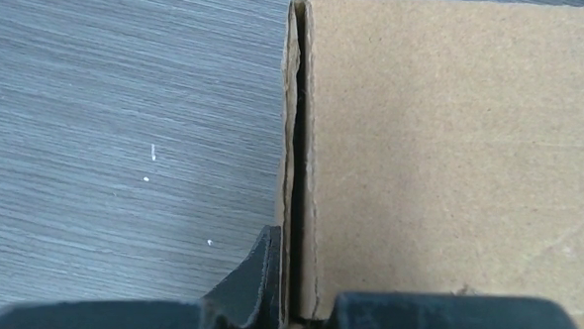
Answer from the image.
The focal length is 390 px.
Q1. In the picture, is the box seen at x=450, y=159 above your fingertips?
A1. yes

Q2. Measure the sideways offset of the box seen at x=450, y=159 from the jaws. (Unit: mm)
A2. right 28

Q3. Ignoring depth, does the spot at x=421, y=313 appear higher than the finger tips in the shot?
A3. no

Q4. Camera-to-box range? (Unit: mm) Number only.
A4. 64

